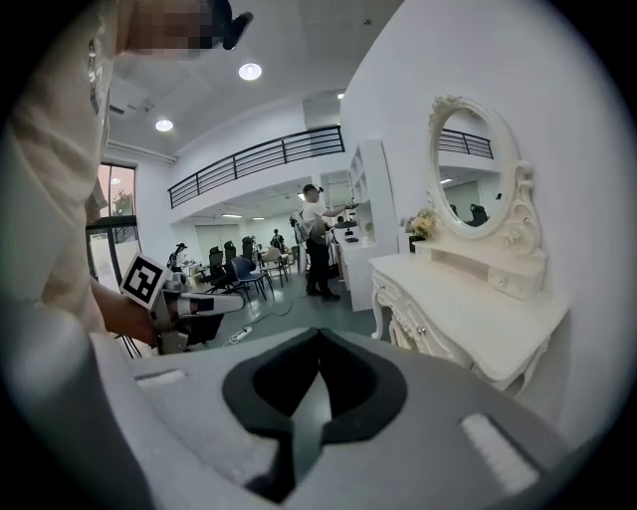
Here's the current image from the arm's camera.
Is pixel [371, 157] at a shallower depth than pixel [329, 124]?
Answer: yes
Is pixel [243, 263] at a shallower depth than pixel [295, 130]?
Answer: yes
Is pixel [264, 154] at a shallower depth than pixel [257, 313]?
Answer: no
